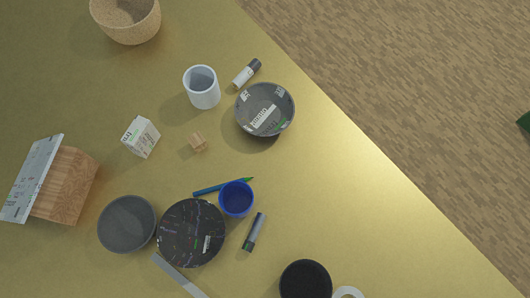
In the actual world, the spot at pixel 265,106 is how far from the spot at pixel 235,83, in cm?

7.2

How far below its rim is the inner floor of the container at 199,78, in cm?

5.8

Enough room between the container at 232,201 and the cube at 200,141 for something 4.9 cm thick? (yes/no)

Yes

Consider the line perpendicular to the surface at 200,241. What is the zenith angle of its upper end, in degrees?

0

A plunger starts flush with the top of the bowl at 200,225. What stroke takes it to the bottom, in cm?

3.9

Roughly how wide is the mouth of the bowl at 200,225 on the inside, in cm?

10.6

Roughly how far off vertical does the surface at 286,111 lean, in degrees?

47

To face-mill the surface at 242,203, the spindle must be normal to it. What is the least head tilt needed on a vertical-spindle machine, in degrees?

0

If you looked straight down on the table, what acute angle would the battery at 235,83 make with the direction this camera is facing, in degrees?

40

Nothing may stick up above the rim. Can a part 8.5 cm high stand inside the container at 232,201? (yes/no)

No

